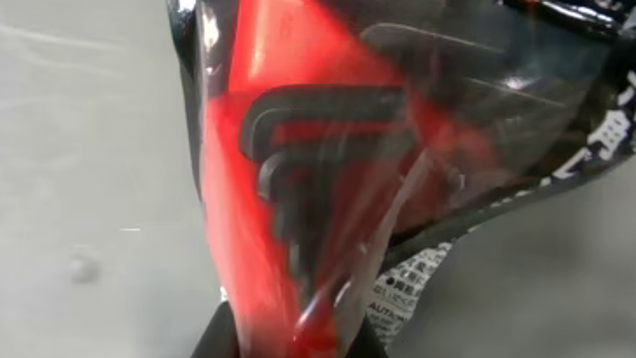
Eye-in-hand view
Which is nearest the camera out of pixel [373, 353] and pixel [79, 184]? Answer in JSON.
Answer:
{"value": "pixel [373, 353]"}
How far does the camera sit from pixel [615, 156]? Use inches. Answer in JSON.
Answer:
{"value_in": 4}
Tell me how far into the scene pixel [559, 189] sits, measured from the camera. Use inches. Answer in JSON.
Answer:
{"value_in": 4}
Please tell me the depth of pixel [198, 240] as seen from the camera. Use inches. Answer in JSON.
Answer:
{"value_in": 4}
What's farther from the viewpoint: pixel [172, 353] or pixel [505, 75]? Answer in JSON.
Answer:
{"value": "pixel [172, 353]"}
